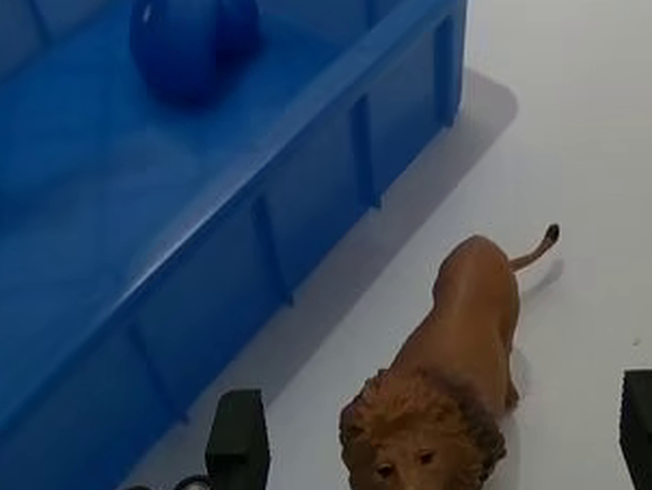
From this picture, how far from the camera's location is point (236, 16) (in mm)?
327

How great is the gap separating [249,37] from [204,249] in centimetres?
14.6

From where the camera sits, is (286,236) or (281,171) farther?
(286,236)

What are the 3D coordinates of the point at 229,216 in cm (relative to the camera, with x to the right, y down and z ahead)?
(-2.3, -0.7, 20.8)

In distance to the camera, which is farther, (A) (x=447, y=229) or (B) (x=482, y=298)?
(A) (x=447, y=229)

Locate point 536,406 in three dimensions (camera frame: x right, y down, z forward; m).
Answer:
(0.060, 0.046, 0.240)

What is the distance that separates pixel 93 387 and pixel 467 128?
0.550 feet

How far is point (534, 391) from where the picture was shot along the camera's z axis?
24.3 cm

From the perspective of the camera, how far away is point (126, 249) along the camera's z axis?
0.286 metres

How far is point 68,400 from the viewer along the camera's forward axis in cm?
19.8

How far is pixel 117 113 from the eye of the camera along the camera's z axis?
0.326 meters

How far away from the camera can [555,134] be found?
0.304 meters

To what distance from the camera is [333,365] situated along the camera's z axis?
0.255 metres

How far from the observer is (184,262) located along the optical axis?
0.657 ft

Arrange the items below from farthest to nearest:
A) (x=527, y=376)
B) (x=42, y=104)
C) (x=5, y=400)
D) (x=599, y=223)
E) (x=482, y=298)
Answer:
(x=42, y=104) > (x=599, y=223) > (x=527, y=376) > (x=482, y=298) > (x=5, y=400)

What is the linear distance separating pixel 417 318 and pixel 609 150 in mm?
100

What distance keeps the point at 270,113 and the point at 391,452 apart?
0.600 feet

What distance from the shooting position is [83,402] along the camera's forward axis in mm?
203

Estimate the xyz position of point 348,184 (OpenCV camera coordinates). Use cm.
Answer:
(0.8, -1.9, 26.8)

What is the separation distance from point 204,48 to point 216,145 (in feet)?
0.123

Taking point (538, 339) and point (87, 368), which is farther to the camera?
point (538, 339)

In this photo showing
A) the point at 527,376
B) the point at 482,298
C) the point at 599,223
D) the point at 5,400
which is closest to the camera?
the point at 5,400

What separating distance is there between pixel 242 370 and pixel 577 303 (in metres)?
0.104
